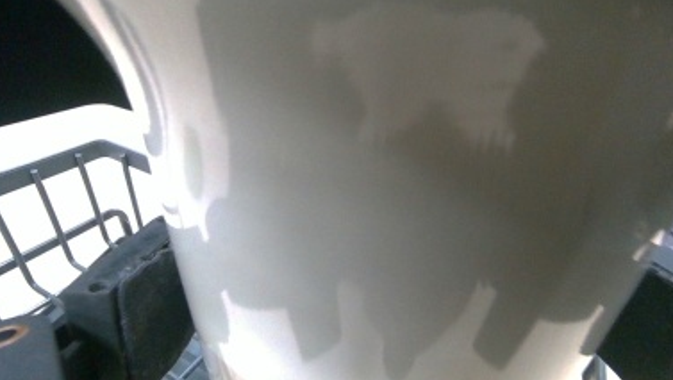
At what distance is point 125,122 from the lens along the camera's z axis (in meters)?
0.492

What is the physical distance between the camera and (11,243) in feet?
0.575

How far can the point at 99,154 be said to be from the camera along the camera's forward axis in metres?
0.199

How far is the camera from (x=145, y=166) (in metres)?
0.194

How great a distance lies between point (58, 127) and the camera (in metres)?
0.465

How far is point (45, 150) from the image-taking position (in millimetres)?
413

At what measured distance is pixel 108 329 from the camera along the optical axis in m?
0.062

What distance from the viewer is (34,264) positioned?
0.191m
